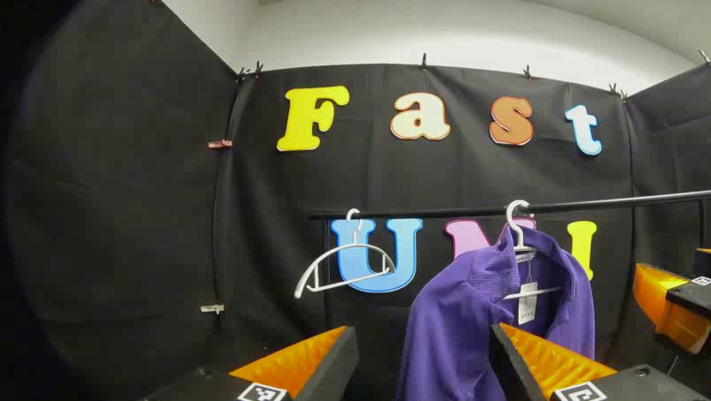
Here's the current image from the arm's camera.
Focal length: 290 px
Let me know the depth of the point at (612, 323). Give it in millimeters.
785 mm
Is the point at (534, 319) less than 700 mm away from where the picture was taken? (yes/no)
yes
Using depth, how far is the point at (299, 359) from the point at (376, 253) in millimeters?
904 mm
